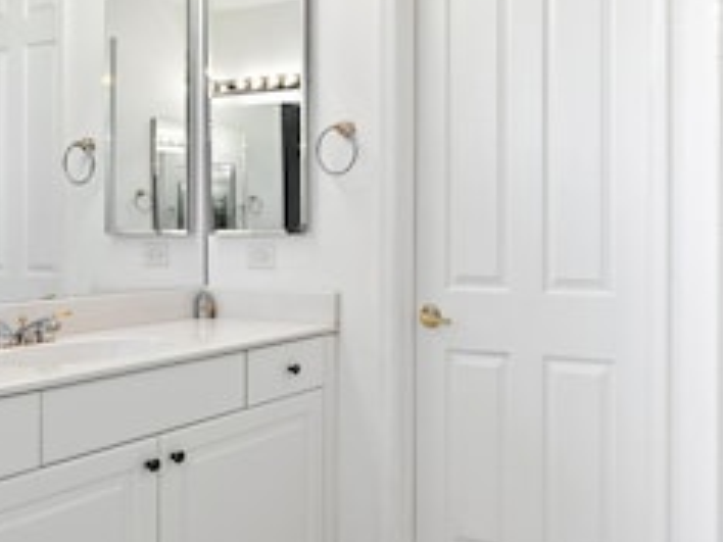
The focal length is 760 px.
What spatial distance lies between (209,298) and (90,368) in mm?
880

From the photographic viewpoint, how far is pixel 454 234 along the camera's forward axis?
220 centimetres

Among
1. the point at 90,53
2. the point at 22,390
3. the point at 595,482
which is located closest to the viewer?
the point at 22,390

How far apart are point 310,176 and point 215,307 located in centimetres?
55

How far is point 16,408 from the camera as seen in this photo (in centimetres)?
162

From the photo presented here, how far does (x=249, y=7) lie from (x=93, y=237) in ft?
2.71

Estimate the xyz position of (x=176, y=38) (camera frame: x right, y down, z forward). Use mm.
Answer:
(-524, -733, 2567)

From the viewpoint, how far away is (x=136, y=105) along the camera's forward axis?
2502mm

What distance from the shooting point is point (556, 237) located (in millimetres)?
2007

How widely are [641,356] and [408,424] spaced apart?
0.75 metres

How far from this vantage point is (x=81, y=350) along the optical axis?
6.92 feet

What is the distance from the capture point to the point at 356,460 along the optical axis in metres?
2.33

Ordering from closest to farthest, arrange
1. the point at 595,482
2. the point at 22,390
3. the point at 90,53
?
the point at 22,390 < the point at 595,482 < the point at 90,53

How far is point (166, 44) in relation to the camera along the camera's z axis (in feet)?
8.36

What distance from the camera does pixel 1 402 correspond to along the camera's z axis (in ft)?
5.26

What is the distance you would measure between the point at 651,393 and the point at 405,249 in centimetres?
83

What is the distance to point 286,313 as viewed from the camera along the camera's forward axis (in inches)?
96.5

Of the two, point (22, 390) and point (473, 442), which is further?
point (473, 442)

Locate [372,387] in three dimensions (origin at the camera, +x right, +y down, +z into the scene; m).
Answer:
(0.06, 0.33, 2.28)

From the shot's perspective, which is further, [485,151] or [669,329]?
[485,151]

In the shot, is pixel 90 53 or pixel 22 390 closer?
pixel 22 390

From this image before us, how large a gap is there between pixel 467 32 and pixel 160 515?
4.72 ft

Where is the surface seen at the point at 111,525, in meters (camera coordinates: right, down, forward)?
(-0.47, 0.52, 1.79)
